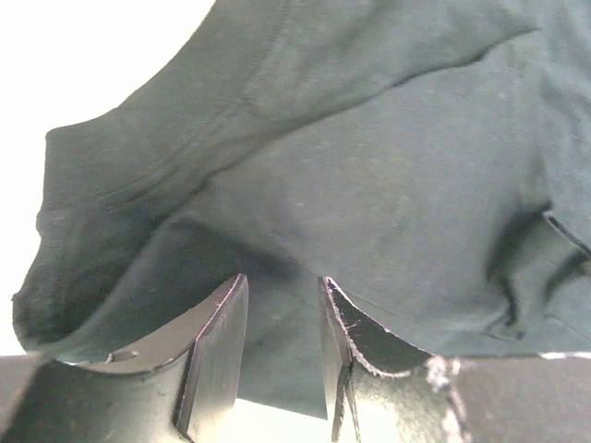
1. Straight-line distance, point 354,56 to the black cloth at 369,185 (metres)? A rough figure will do.
It's about 0.06 metres.
2. dist point 292,274 to point 23,38 (metres)? A rough figure will do.
Around 0.13 metres, point to point.
3. Tell me the distance from the camera to the black cloth at 369,185. Report lengths in metres. A rough figure will do.
Looks like 0.18 metres.
4. how far is point 227,185 from point 32,397 in real life
Report lengths in metres. A rough figure will do.
About 0.12 metres.
